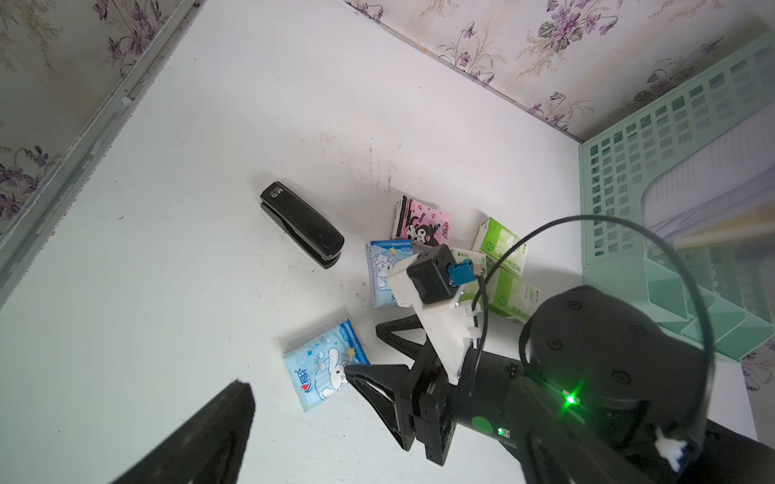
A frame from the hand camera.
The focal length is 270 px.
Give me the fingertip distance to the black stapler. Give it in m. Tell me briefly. The black stapler is 0.21m away.
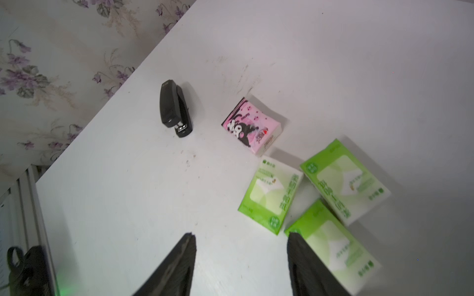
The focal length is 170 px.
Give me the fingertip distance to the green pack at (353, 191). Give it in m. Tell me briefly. The green pack at (353, 191) is 0.14m away.
